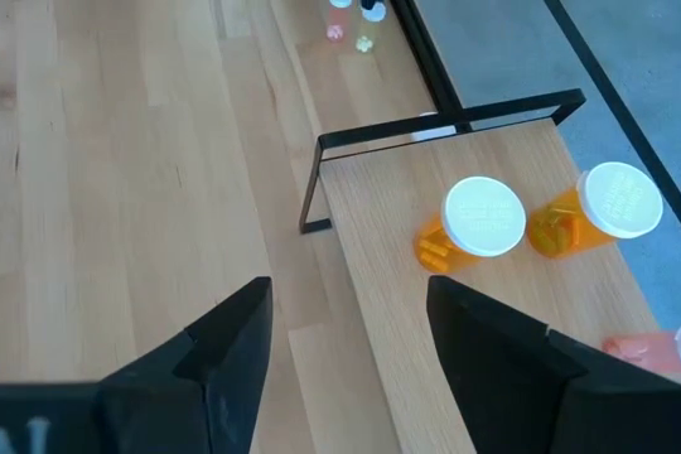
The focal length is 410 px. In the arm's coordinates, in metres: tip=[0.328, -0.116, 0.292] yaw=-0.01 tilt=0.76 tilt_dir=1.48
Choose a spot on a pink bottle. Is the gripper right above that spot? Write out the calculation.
Pink bottle: at (666, 352)
Spot straight below the gripper: (295, 364)
Gap right in the image: about 0.204 m
Gap up in the image: about -0.003 m
Image right, in the arm's axes = (cos(yaw), sin(yaw)) = (cos(-0.01), sin(-0.01)) = (1.000, -0.010)
Image up, in the arm's axes = (-sin(yaw), cos(yaw)) = (0.010, 1.000)
Move = gap right * image right + gap up * image up = 0.204 * (1.000, -0.010) + (-0.003) * (0.010, 1.000) = (0.204, -0.005) m
Target = tip + move = (0.328, -0.116) + (0.204, -0.005) = (0.532, -0.121) m
Length of the move = sqrt(0.204^2 + (-0.005)^2) = 0.204 m
Lined up (within 0.02 m)? 0.204 >= 0.02, so no
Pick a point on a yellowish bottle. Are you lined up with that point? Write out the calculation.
Yellowish bottle: at (476, 231)
Spot straight below the gripper: (295, 364)
Gap right in the image: about 0.088 m
Gap up in the image: about 0.058 m
Image right, in the arm's axes = (cos(yaw), sin(yaw)) = (cos(-0.01), sin(-0.01)) = (1.000, -0.010)
Image up, in the arm's axes = (-sin(yaw), cos(yaw)) = (0.010, 1.000)
Move = gap right * image right + gap up * image up = 0.088 * (1.000, -0.010) + 0.058 * (0.010, 1.000) = (0.089, 0.057) m
Target = tip + move = (0.328, -0.116) + (0.089, 0.057) = (0.417, -0.059) m
Length of the move = sqrt(0.089^2 + 0.057^2) = 0.106 m
Lined up (within 0.02 m)? 0.106 >= 0.02, so no
